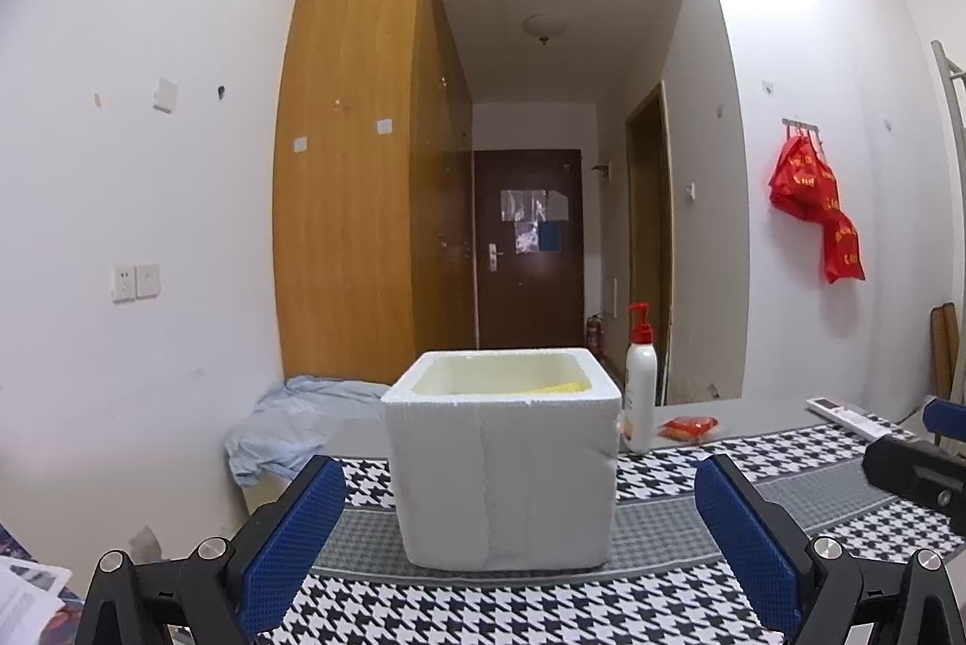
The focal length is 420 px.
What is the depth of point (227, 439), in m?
1.13
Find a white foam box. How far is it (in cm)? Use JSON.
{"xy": [502, 443], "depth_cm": 29.9}
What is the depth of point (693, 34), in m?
1.54
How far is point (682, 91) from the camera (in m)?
1.81
